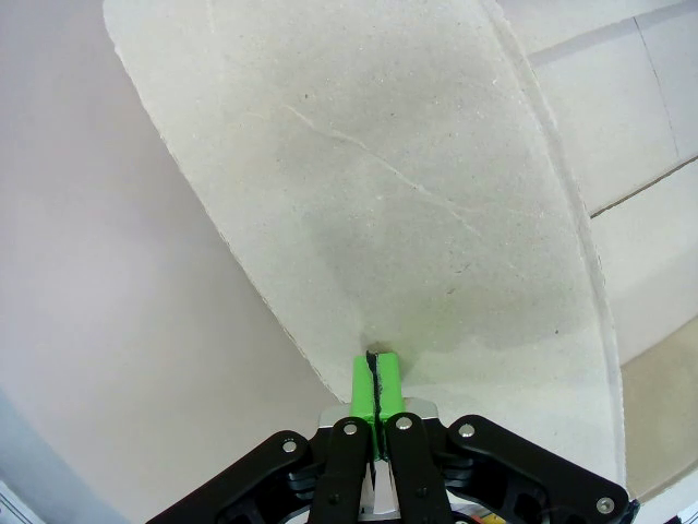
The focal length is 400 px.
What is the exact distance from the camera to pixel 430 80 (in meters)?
0.094

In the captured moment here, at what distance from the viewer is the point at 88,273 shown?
0.737 ft

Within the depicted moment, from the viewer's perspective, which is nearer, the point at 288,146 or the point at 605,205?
the point at 288,146

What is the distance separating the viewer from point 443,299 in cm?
12.2

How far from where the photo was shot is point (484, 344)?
0.415 ft

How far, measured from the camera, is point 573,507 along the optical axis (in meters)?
0.061

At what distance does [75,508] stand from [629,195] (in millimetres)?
669

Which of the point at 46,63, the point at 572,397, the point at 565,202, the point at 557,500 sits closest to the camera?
the point at 557,500

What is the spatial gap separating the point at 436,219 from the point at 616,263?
16.8 cm

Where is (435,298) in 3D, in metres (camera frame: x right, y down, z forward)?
(0.028, 0.010, 0.123)

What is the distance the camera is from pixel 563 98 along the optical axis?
17.1cm

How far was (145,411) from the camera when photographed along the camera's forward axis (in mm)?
268

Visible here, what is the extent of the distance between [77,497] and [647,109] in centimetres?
66.3

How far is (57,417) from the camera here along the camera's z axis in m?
0.288

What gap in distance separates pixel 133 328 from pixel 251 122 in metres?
0.195

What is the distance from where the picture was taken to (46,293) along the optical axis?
0.233 m

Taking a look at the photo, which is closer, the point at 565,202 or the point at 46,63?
the point at 565,202

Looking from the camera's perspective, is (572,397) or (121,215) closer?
(572,397)

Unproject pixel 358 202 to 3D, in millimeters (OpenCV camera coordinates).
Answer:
(3, -18, 113)

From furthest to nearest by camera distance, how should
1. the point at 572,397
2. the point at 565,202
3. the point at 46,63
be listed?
the point at 46,63 > the point at 572,397 > the point at 565,202

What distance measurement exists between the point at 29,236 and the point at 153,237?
0.112 m

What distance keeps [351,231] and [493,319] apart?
54 mm

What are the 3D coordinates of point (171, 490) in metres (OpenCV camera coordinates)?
(-0.168, 0.216, 0.311)
